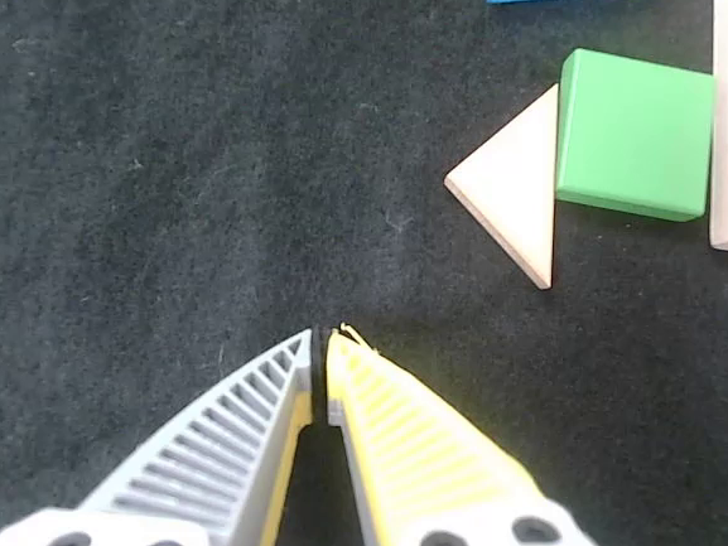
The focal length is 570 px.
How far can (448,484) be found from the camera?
84 mm

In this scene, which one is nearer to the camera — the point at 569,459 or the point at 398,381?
the point at 398,381

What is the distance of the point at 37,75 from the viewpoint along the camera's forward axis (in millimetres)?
138

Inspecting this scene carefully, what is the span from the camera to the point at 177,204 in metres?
0.138

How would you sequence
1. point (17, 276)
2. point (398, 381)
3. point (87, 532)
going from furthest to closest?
1. point (17, 276)
2. point (398, 381)
3. point (87, 532)

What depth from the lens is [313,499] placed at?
0.435 ft

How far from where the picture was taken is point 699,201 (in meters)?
0.137

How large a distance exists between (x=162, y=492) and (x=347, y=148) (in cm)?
8.8

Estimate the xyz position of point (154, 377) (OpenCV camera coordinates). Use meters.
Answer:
(-0.049, 0.025, 0.135)

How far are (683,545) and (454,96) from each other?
4.71 inches

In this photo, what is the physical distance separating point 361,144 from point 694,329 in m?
0.092

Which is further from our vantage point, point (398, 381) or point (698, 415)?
point (698, 415)

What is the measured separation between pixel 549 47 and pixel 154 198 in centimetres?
10.4

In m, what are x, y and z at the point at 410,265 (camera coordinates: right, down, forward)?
(0.011, -0.002, 0.139)

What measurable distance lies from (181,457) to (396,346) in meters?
0.062

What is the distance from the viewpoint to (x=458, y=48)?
5.60 inches

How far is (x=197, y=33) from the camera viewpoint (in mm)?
140

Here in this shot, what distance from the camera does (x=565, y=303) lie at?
0.140m

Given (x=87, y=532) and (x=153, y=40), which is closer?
(x=87, y=532)

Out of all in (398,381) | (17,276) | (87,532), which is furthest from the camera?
(17,276)

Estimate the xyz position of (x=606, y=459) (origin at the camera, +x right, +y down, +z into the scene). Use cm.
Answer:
(5.7, 4.4, 13.8)

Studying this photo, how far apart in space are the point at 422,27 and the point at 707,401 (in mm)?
114

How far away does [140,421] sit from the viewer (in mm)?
135
